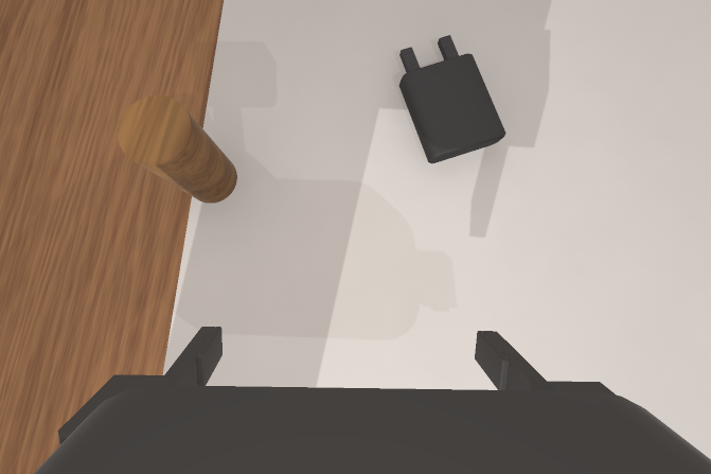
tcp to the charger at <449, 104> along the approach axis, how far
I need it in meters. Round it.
0.06

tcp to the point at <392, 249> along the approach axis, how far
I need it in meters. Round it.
0.05

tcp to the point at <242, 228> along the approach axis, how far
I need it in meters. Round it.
0.05

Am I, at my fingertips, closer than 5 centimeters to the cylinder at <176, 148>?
no

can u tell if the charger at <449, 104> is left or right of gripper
right

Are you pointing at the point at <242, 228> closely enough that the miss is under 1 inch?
no

